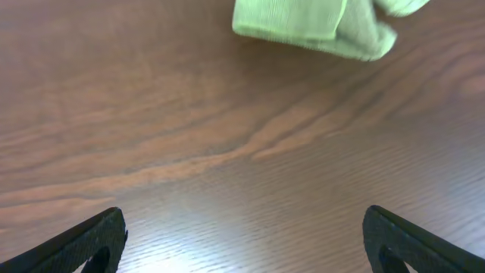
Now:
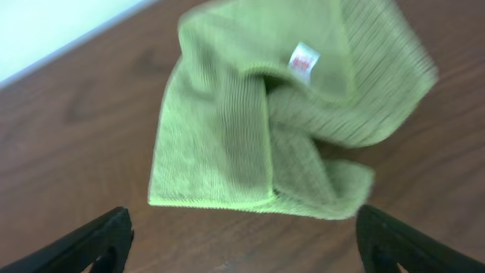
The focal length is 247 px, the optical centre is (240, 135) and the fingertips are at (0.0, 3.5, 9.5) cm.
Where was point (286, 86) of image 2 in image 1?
out of view
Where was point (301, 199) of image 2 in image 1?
[354, 38]
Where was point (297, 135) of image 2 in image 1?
out of view
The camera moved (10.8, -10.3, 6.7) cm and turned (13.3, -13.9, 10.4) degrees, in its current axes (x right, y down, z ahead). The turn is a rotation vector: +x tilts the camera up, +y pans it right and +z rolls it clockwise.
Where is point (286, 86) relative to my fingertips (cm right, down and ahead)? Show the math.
In image 1: out of view, so can't triangulate
Depth by eye ≈ 17.9 cm
Right of the camera = (x - centre x) · depth / focal length = (286 - 240) · 17.9 / 247 = 3.3 cm
Down from the camera = (y - centre y) · depth / focal length = (86 - 135) · 17.9 / 247 = -3.6 cm
From the fingertips = (right, down, depth) - fingertips = (3.3, -3.6, 17.9) - (0.0, 3.5, 9.5) = (3.3, -7.1, 8.4) cm
Between the fingers? no
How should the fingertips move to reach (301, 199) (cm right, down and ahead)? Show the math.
In image 1: (354, 38)
Lens distortion: small
With the camera's turn undone = (354, 38) rotated by (-13.3, 13.9, -10.4) degrees = (408, 65)
Parallax in y = 65 - 199 = -134 px
Pixels from centre = 65 - 135 = -70 px
Depth = (focal length · move down - pixels from centre · move ahead) / parallax = (247 · (-10.3) - (-70) · 6.7) / (-134) = (-2544.1 - (-469)) / (-134) = -2075.1 / (-134) = 15.5 cm
Right of the camera = (x - centre x) · depth / focal length = (301 - 240) · 15.5 / 247 = 3.8 cm
Down from the camera = (y - centre y) · depth / focal length = (199 - 135) · 15.5 / 247 = 4.0 cm
From the fingertips = (right, down, depth) - fingertips = (3.8, 4.0, 15.5) - (0.0, 3.5, 9.5) = (3.8, 0.5, 6.0) cm
Between the fingers? no
